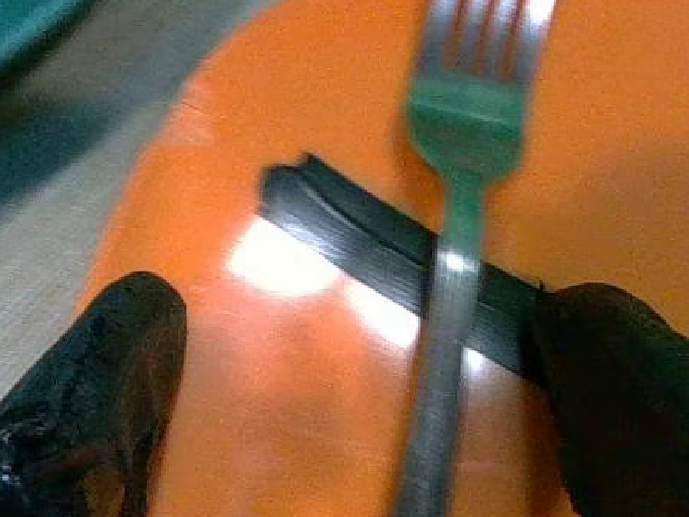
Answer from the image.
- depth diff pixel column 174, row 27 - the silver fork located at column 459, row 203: 0.03 m
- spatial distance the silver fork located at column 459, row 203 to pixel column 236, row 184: 0.04 m
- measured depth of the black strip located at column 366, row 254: 0.11 m
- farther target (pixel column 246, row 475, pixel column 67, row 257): Pixel column 67, row 257
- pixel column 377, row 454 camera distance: 0.09 m
